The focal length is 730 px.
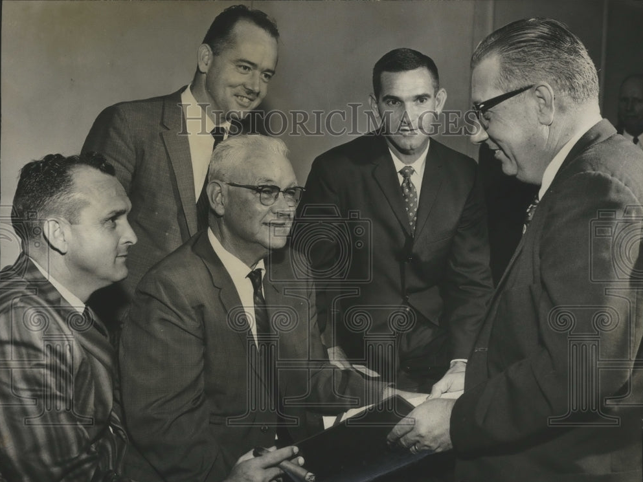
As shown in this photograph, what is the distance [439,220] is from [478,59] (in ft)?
2.50

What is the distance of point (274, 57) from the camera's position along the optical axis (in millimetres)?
3555

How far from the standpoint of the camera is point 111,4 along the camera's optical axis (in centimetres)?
362

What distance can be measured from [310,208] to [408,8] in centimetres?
110

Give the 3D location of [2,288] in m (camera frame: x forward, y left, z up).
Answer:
(3.36, 1.46, -0.22)

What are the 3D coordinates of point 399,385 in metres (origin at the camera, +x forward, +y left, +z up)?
(3.46, -0.37, -0.68)

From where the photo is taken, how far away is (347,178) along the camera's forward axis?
3.52 m

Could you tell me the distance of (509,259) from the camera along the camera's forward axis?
340 cm

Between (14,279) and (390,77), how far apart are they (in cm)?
197

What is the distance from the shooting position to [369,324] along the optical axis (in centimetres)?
350

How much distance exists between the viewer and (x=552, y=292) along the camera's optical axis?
3.01 m

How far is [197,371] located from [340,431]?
28.6 inches

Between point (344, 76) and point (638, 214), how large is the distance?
58.2 inches

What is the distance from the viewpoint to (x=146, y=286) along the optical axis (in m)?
3.33

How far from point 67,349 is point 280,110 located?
1480 millimetres

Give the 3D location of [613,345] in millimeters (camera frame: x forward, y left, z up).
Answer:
(3124, -1244, -444)

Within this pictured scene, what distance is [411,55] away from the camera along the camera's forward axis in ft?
11.5

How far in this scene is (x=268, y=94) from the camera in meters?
3.54
